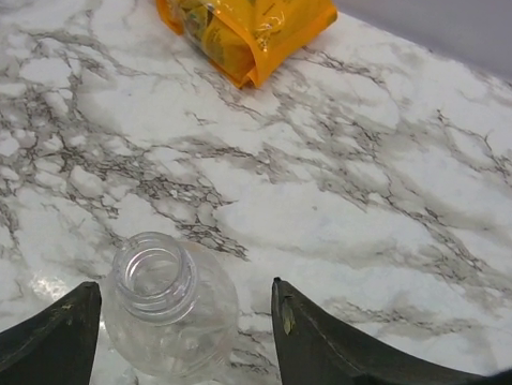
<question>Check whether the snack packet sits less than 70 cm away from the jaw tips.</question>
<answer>Yes</answer>
